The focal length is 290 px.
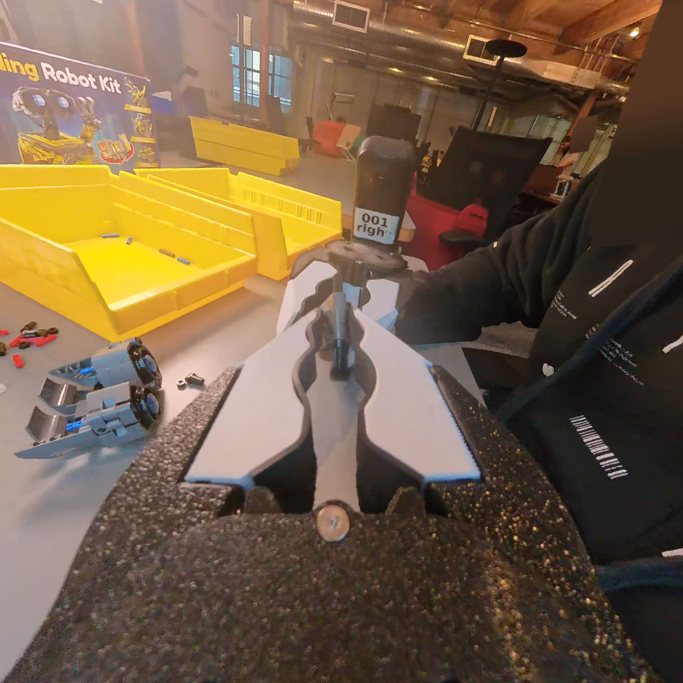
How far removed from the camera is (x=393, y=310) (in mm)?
193

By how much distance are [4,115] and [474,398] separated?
69.0 centimetres

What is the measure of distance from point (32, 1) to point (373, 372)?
0.741m

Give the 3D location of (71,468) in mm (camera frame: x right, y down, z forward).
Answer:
(-181, 85, 192)

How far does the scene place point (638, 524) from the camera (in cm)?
15.4

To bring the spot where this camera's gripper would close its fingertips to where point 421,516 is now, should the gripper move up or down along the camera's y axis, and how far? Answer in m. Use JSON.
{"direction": "down", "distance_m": 0.048}

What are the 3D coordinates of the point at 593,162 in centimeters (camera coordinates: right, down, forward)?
(423.5, -300.6, 480.9)

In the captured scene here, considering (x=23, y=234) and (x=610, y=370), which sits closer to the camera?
(x=610, y=370)

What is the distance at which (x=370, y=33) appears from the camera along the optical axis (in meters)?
4.601

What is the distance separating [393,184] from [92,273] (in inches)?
15.91

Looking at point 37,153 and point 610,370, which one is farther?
point 37,153

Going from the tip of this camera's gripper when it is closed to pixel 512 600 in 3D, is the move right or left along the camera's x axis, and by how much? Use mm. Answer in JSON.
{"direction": "right", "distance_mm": 26}

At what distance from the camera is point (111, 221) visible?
18.64 inches

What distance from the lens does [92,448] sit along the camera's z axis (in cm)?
20.5

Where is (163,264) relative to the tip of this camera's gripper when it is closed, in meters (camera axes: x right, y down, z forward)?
(-0.272, -0.104, 0.285)

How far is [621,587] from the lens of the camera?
0.501 ft

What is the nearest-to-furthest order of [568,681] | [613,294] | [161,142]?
[568,681], [613,294], [161,142]

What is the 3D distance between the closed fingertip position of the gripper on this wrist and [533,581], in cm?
12.3

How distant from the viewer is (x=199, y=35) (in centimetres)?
233.5

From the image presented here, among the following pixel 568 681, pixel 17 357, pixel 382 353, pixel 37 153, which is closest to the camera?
pixel 568 681

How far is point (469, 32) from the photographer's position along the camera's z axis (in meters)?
4.623

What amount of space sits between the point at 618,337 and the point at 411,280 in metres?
0.148

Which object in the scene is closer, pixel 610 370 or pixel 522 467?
pixel 522 467

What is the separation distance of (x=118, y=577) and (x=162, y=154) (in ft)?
3.594

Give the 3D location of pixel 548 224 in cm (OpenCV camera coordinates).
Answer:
(23.5, -13.3, 32.6)

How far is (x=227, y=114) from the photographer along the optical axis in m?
2.478

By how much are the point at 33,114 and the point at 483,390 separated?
2.476ft
